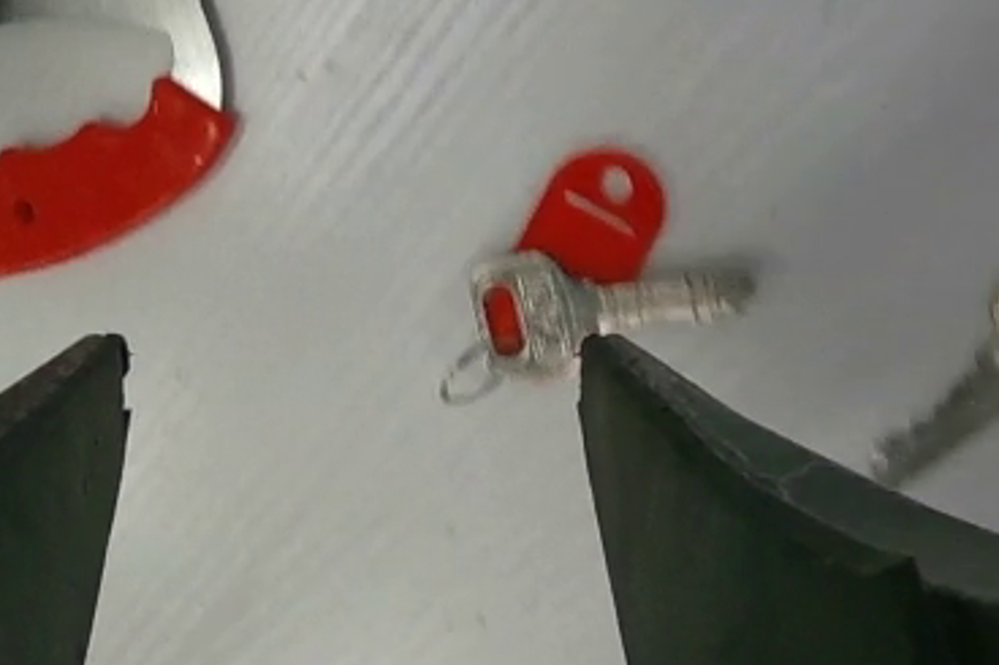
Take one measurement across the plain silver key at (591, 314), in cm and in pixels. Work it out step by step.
Physical size ~ 4.8 cm
Edge pixels: (476, 314), (737, 314)
Apparent size = 737 - 476 = 261 px
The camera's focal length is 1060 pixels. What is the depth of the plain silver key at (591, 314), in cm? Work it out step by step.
Depth = focal length * physical size / apparent size = 1060 * 4.8 / 261 = 19.5 cm
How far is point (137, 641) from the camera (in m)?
0.270
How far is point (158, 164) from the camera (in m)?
0.227
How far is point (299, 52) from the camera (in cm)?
21.1
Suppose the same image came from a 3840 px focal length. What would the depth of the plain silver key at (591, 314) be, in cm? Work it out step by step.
Depth = focal length * physical size / apparent size = 3840 * 4.8 / 261 = 70.6 cm
